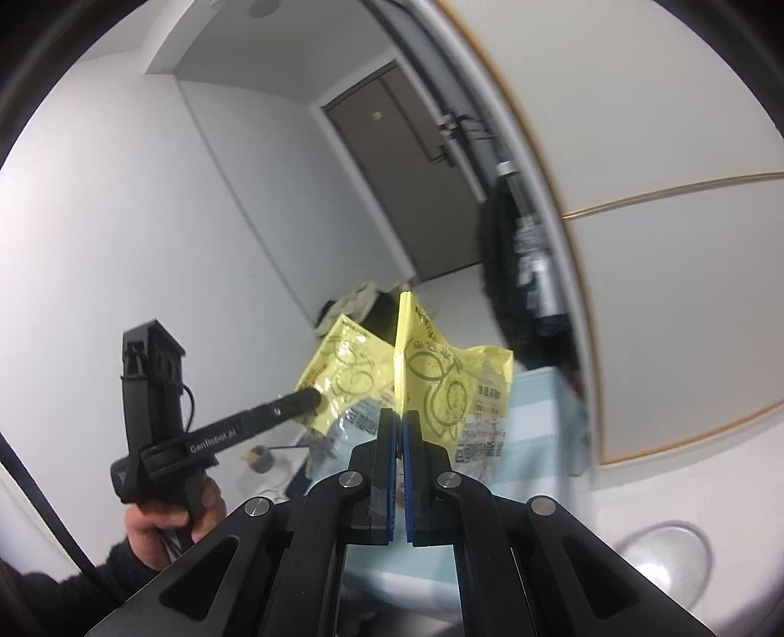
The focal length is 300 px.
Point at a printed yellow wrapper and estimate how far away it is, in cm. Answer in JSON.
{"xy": [352, 366], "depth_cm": 25.0}
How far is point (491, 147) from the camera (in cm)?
113.1
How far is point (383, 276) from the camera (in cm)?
255.1
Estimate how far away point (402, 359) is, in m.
0.129
